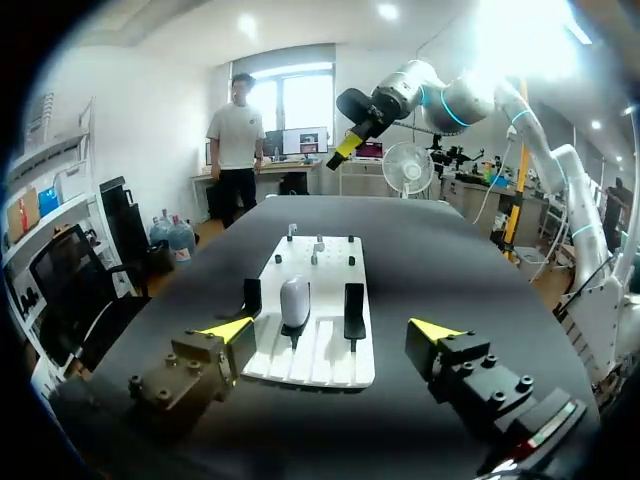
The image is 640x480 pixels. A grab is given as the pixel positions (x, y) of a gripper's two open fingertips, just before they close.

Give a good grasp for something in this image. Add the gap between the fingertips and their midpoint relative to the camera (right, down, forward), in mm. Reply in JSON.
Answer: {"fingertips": [[274, 308], [317, 310]], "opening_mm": 44, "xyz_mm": [-34, 65, 200]}

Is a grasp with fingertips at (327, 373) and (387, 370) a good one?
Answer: No

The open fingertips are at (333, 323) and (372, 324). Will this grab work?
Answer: Yes

